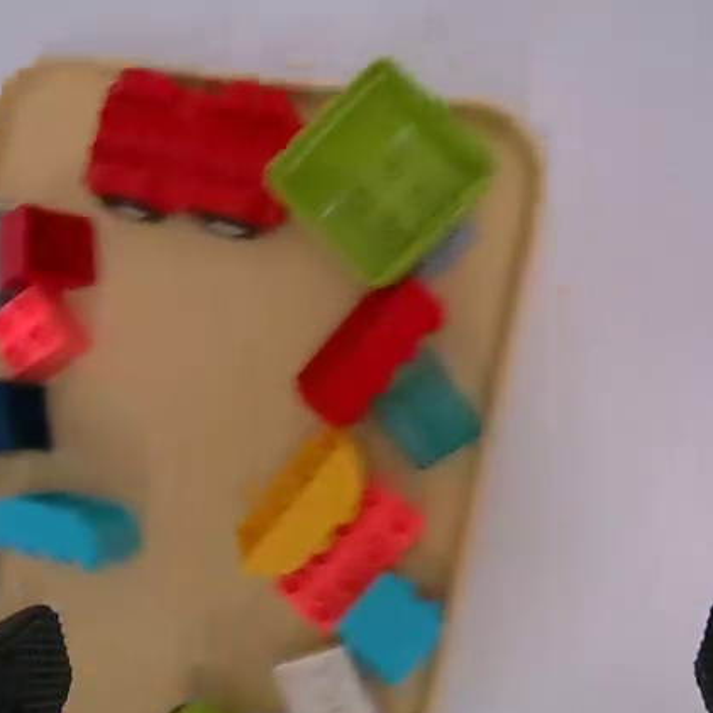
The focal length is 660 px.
Q: What gripper opening do I need for the green box-shaped block @ <385, 171>?
[A] 3.3 cm
[B] 6.7 cm
A: [B] 6.7 cm
Q: Identify the one closer to the camera: the green box-shaped block @ <385, 171> or the wooden tray @ <198, 358>.
[A] the green box-shaped block
[B] the wooden tray
A: [A] the green box-shaped block
Q: Tell me how far into the scene the yellow curved block @ <303, 503> sits, measured from the camera.
[A] 25.2 cm
[B] 41.2 cm
[C] 9.4 cm
[D] 15.4 cm
A: [A] 25.2 cm
Q: I'd like the distance from the camera to the red studded block @ <356, 558>.
[A] 26.6 cm
[B] 83.7 cm
[C] 47.2 cm
[D] 148.5 cm
A: [A] 26.6 cm
